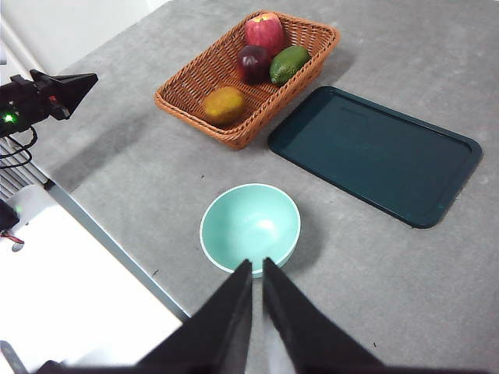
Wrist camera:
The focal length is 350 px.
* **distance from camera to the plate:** 50.3 centimetres
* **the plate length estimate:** 26.9 centimetres
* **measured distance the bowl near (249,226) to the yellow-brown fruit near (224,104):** 19.9 centimetres
